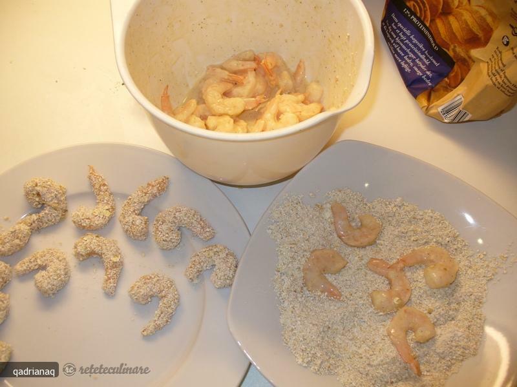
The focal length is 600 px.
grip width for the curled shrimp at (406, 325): 4.4 centimetres
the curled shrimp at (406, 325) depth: 54.8 centimetres
